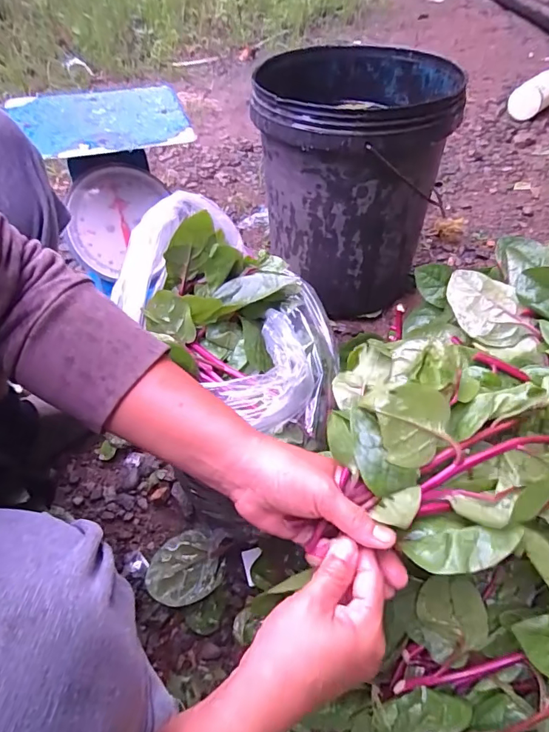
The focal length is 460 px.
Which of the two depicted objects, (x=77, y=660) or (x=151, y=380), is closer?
(x=77, y=660)

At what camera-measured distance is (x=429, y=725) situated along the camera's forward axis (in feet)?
1.22

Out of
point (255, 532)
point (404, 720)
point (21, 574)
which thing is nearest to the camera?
point (21, 574)

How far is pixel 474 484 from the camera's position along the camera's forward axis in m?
0.34

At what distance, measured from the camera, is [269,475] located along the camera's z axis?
0.32 m

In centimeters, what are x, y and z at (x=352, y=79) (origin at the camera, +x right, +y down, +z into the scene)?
(13.4, -49.3, 79.4)

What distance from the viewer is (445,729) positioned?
37.0 cm

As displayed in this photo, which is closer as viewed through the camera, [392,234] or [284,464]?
[284,464]

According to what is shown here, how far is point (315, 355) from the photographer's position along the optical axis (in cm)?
50.5

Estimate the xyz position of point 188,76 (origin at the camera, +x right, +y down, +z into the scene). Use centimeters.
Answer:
(-32.2, -108.9, 174.5)

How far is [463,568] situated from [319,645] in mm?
98

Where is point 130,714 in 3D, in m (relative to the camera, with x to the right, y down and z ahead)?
(-0.066, 0.159, 0.207)

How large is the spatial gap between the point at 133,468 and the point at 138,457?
17 mm

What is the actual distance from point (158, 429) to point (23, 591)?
0.474ft

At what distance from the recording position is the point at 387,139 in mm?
593

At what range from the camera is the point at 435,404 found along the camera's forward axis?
33.5 centimetres

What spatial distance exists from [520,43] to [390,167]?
64.87 inches

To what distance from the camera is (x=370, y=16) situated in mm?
2030

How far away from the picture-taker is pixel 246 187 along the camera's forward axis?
1.18 m

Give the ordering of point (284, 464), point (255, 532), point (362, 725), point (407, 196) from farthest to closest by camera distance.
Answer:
point (407, 196) → point (255, 532) → point (362, 725) → point (284, 464)

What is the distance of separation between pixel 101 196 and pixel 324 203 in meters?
0.45

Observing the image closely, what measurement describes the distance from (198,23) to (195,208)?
2048 mm

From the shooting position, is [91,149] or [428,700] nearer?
[428,700]
